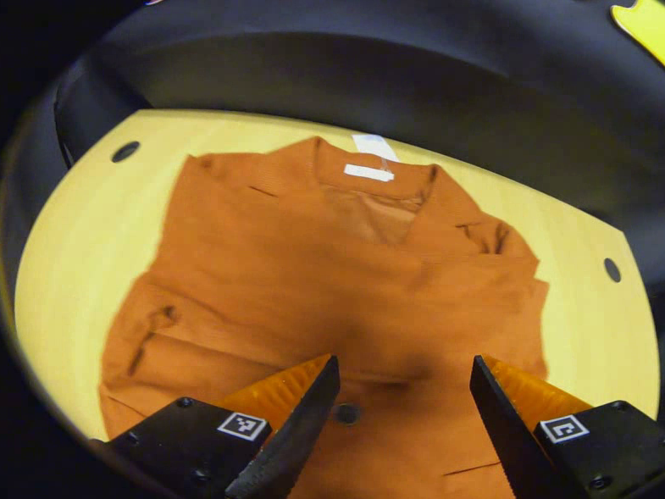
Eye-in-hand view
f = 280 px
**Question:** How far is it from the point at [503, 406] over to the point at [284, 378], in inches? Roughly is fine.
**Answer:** Close to 4 in.

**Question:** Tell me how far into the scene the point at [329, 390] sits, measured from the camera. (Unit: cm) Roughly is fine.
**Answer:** About 13 cm from the camera.

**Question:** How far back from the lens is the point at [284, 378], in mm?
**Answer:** 121 mm, roughly.

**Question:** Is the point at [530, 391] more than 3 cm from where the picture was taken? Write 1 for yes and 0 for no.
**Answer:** 1

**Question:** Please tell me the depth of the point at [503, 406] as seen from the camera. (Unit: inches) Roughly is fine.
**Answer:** Depth: 3 in.

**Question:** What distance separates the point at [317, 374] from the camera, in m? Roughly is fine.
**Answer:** 0.13 m or so.

